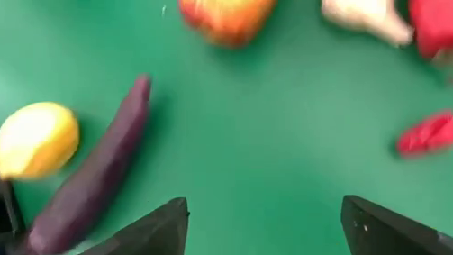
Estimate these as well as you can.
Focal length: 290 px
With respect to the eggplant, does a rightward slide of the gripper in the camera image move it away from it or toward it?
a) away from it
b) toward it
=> a) away from it
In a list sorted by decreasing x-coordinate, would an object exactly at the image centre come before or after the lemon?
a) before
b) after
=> a) before
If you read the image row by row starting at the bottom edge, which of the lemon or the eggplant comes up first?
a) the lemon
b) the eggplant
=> b) the eggplant
